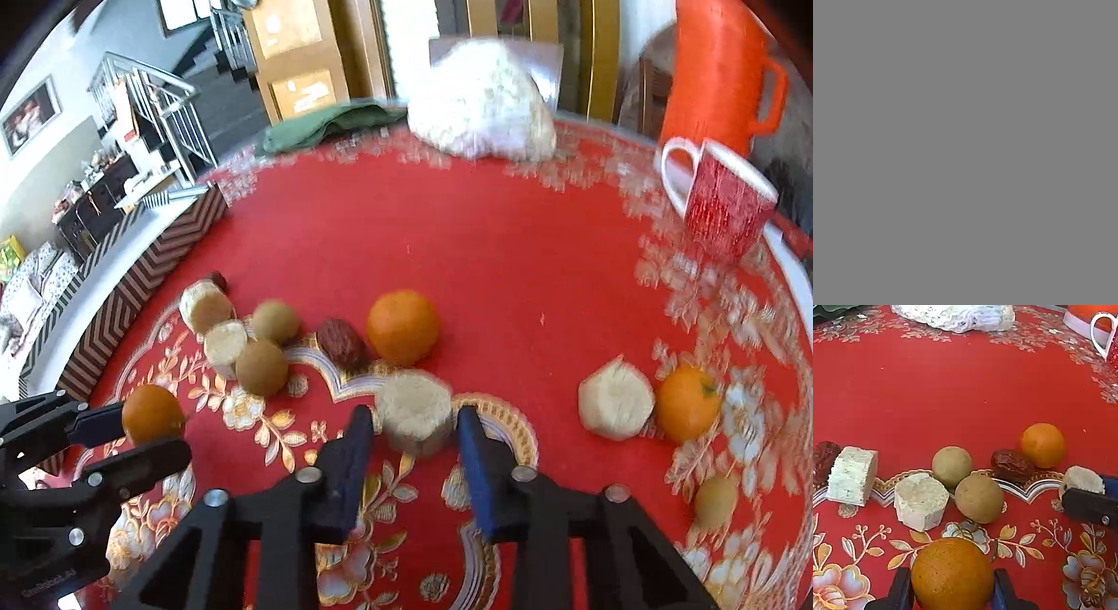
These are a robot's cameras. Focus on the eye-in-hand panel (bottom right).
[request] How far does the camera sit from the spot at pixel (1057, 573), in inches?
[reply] About 6.0 in
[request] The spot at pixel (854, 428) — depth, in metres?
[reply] About 0.206 m
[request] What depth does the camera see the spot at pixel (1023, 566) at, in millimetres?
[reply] About 153 mm
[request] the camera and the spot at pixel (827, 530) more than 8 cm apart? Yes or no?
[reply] Yes
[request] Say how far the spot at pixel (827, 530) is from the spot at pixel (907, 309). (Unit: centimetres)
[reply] About 29.7 cm
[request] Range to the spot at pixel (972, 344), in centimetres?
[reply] About 33.7 cm
